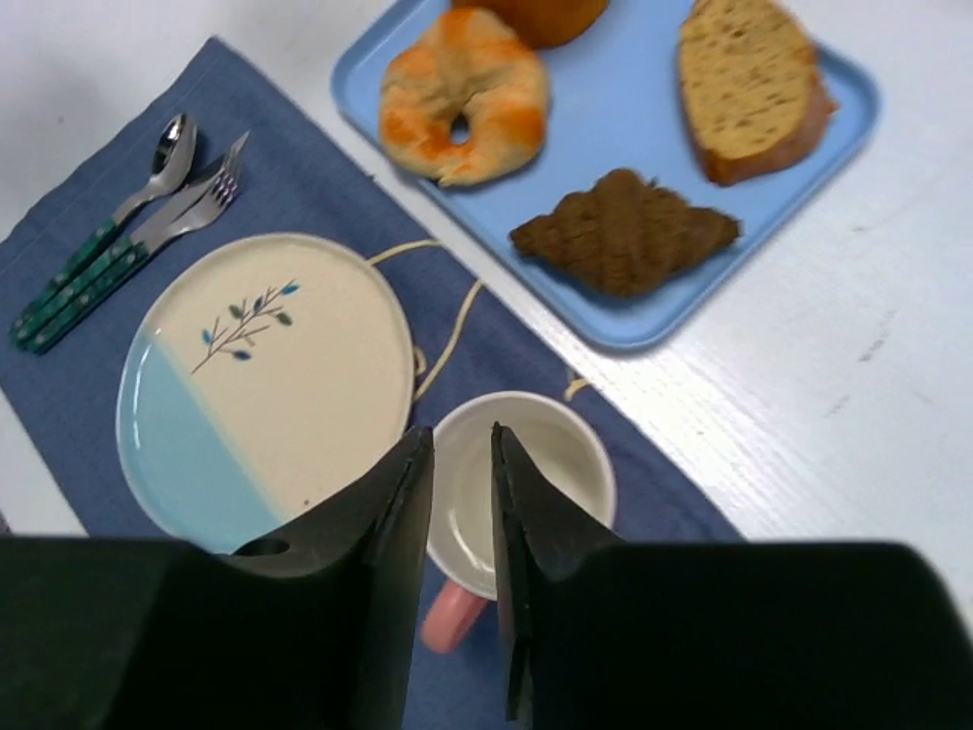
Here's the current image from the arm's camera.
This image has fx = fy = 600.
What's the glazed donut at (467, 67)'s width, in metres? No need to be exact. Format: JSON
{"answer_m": 0.10}
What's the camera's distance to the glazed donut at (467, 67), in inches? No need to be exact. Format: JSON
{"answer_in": 14}
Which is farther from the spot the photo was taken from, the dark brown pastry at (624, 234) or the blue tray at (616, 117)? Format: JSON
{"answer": "blue tray"}
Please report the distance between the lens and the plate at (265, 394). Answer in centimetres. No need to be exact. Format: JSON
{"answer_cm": 38}
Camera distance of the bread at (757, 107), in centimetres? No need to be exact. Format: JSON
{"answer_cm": 33}
